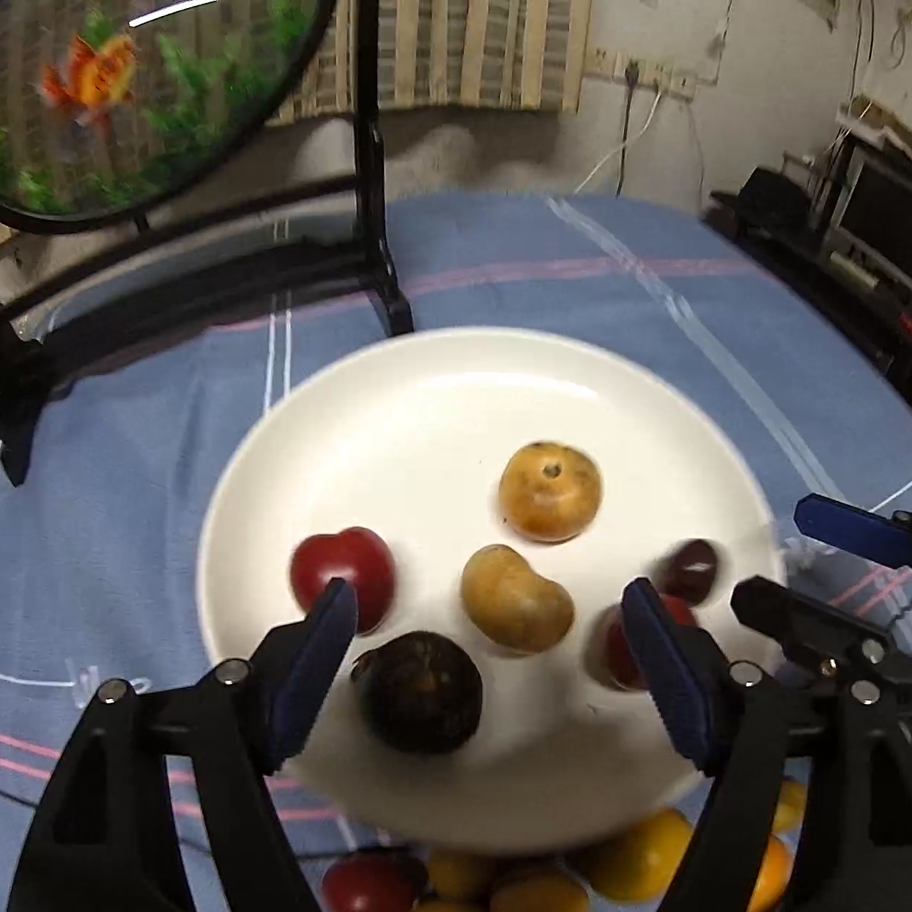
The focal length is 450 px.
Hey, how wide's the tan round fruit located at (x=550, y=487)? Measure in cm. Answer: approx. 4.5 centimeters
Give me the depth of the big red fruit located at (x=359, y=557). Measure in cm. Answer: approx. 15.5 centimeters
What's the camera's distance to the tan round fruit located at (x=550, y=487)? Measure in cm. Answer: approx. 18.8 centimeters
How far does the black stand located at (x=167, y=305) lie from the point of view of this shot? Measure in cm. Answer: approx. 26.5 centimeters
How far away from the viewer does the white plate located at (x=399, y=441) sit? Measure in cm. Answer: approx. 23.5 centimeters
